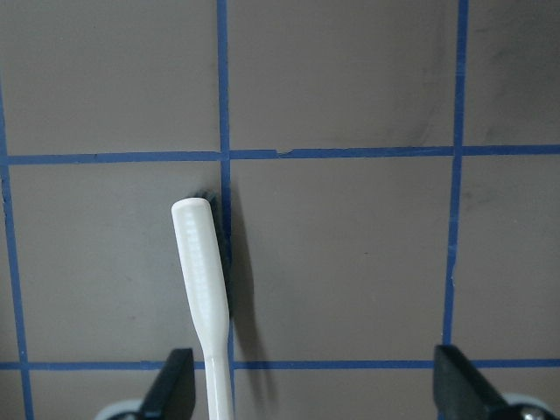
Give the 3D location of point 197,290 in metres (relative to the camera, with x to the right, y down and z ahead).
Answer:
(-0.085, 0.081, 0.390)

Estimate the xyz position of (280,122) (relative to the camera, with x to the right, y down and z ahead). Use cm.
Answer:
(-0.5, -8.9, 42.1)

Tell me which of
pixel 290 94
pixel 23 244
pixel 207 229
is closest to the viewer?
pixel 207 229

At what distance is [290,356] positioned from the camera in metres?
0.459

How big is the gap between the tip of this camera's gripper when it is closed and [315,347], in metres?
0.314

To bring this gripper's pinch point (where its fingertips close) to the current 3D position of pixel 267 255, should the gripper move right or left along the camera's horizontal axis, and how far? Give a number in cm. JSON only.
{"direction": "left", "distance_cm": 3.0}

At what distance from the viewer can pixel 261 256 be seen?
1.453 feet

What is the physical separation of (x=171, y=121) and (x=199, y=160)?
0.161 feet

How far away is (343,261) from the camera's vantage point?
442mm

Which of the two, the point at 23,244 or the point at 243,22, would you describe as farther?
the point at 23,244

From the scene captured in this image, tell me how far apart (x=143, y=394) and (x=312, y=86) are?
39.5 centimetres

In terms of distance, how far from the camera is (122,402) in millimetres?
470

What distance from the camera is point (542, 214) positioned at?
43.1 cm

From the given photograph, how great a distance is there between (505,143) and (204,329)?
36.2cm

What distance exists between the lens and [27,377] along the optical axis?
46.8cm

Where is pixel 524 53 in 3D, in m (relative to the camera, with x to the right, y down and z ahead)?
(0.243, -0.156, 0.408)

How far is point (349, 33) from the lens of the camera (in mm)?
408

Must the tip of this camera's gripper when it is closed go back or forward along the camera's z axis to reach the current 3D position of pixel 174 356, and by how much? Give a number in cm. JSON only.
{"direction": "back", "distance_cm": 2.4}

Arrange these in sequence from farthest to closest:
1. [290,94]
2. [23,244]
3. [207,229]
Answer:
[23,244] → [290,94] → [207,229]

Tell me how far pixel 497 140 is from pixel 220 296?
326mm

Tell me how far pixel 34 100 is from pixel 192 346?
31.4 centimetres

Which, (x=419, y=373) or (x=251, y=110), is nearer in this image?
(x=251, y=110)

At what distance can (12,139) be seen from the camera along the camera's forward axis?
1.402 ft

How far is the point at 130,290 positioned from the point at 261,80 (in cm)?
27.1

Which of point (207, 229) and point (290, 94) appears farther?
point (290, 94)

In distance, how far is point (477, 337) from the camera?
45.2 cm

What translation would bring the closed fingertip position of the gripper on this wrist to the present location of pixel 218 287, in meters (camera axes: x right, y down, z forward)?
(-0.076, 0.018, 0.233)
